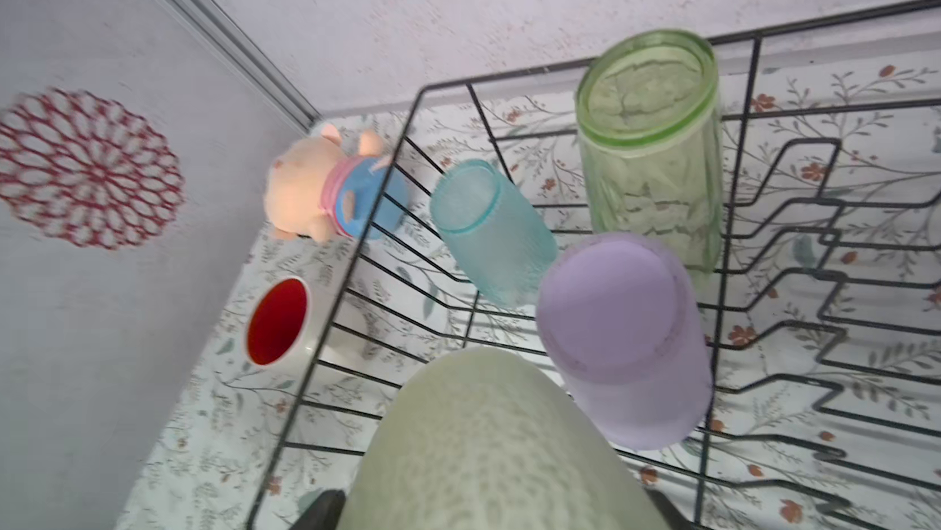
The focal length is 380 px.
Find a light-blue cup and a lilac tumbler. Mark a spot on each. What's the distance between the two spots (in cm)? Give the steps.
Light-blue cup: at (495, 234), depth ≈ 24.8 cm
Lilac tumbler: at (615, 316), depth ≈ 14.4 cm
Difference in the image plane ≈ 6.4 cm
Depth difference = 24.8 - 14.4 = 10.4 cm
Distance = √(difference in the image plane² + depth difference²) = √(6.4² + 10.4²) = 12.2 cm
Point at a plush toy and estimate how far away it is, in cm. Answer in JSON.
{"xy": [322, 183], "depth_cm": 41.2}
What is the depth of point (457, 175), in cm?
26.0
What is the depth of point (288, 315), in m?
0.38
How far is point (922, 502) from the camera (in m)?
0.20
